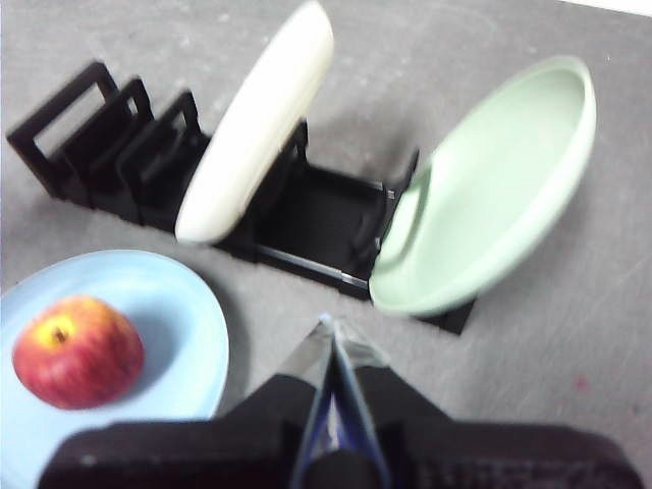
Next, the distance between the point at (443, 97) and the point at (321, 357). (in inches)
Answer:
18.9
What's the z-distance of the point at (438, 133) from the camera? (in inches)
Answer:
19.3
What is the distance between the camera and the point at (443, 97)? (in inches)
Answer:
20.6
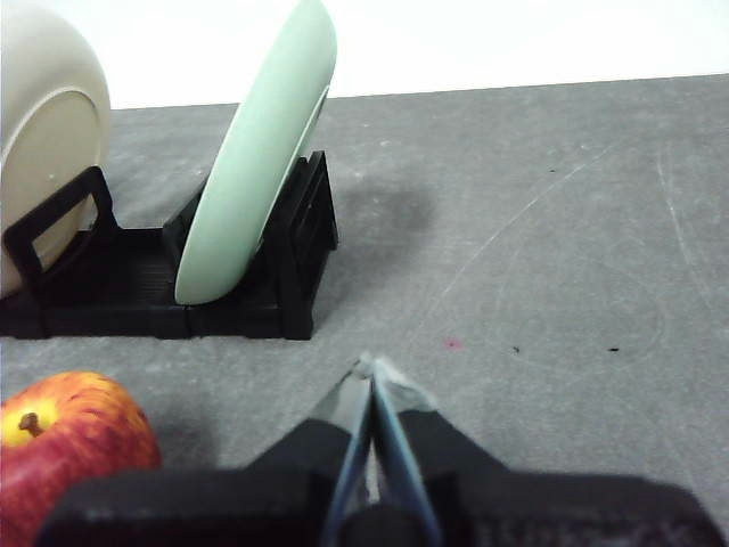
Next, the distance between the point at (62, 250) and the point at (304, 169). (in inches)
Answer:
7.9
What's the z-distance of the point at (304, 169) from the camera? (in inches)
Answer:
13.4
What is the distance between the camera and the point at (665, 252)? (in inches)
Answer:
14.3
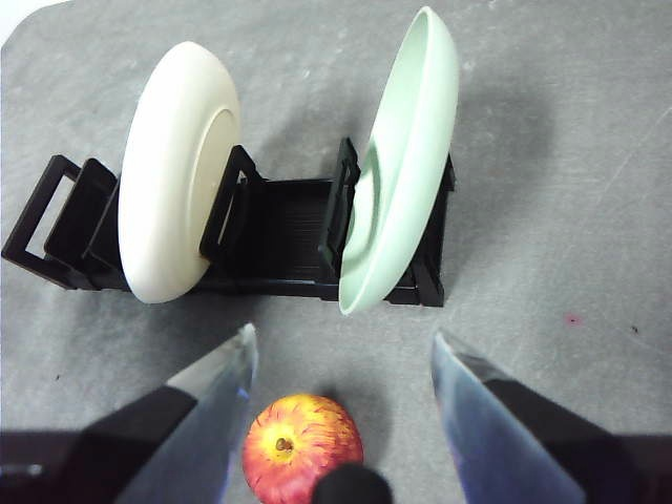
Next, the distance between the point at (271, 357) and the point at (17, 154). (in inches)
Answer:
21.4
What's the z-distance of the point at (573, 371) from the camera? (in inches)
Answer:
12.3
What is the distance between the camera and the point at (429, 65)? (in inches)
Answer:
9.0
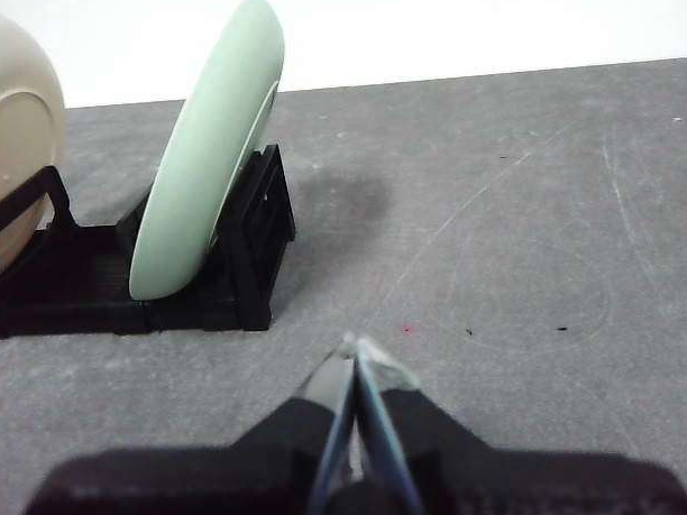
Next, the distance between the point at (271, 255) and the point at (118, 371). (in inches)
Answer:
4.7
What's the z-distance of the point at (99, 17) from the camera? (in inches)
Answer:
28.7
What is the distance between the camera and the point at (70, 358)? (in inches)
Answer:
12.8
